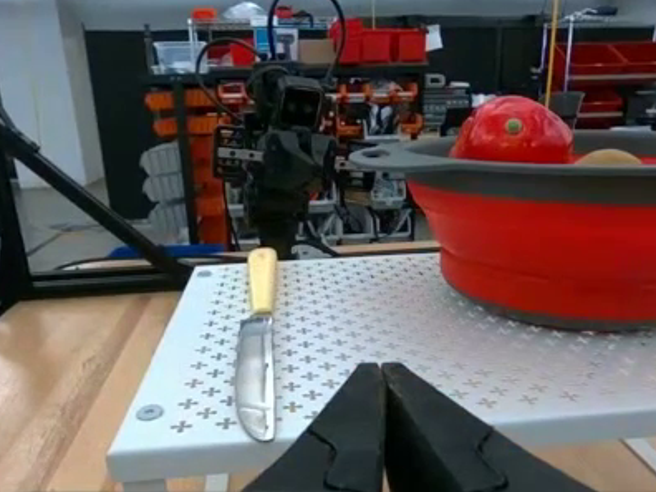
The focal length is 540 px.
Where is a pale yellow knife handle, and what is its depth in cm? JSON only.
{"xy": [262, 257], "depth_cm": 35.8}
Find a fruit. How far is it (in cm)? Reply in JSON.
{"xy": [512, 131], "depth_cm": 23.9}
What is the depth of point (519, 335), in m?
0.255
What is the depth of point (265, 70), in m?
0.627
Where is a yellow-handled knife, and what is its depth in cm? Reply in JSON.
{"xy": [254, 363], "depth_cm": 23.5}
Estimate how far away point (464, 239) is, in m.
0.249
